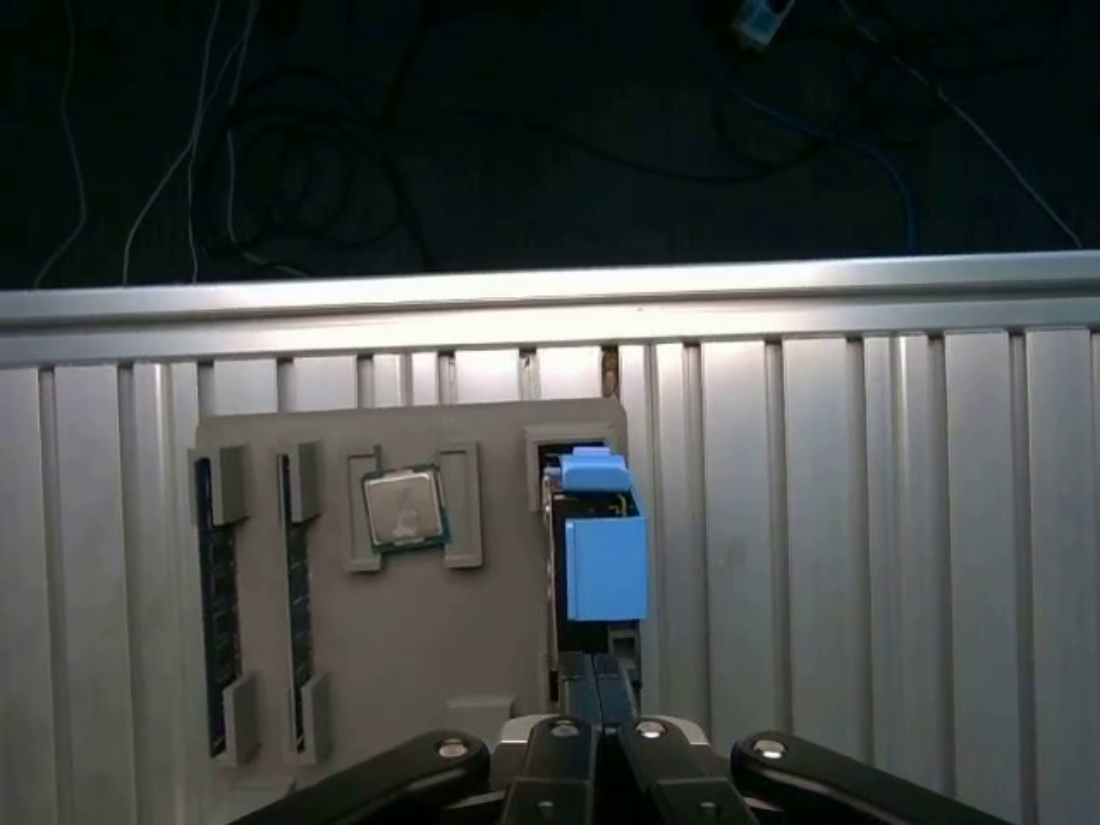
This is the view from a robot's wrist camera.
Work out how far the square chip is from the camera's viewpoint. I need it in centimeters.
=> 31.2 centimeters
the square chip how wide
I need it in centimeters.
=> 3.5 centimeters
